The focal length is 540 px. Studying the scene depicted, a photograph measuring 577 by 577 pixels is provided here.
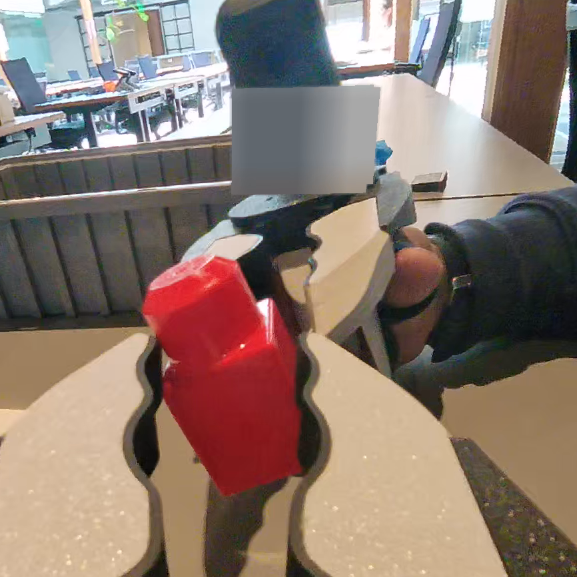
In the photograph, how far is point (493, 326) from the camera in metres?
0.340

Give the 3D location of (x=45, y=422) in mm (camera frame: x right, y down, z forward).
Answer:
(-43, 24, 89)

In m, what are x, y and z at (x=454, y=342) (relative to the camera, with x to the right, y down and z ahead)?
(0.097, 0.037, 0.333)

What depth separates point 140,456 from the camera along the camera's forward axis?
94 millimetres

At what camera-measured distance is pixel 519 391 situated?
313 millimetres

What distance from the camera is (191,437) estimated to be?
0.131 m

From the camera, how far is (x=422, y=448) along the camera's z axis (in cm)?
9.0

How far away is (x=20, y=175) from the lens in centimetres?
65.8

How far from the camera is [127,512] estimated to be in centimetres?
7.1

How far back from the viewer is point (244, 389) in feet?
0.418

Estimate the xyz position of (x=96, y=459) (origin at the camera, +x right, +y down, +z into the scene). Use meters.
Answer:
(-0.031, 0.028, 0.081)

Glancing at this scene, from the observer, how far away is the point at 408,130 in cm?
124.0
